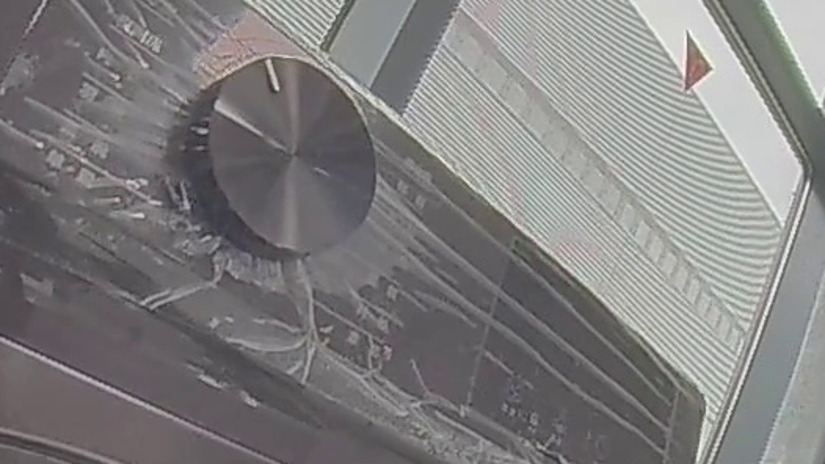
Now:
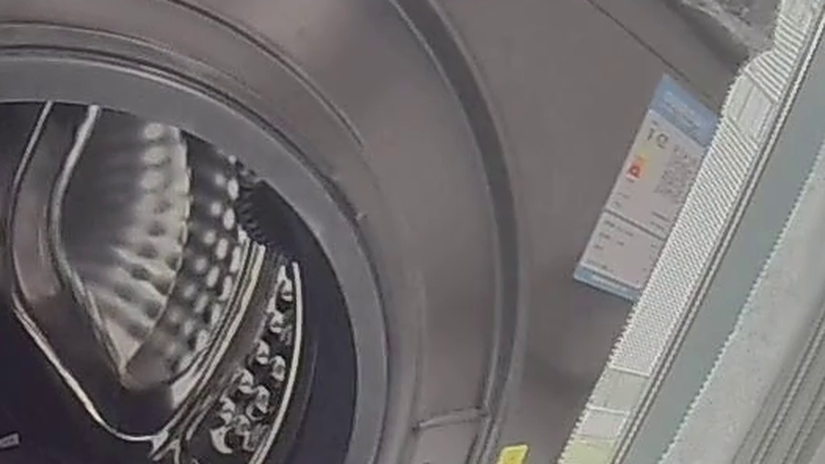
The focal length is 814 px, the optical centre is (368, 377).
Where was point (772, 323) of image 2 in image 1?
out of view
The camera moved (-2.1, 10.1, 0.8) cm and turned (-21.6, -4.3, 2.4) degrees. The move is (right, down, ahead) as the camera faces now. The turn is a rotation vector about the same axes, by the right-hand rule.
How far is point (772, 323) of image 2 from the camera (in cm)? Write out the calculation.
In image 1: out of view, so can't triangulate
Estimated depth: about 180.3 cm
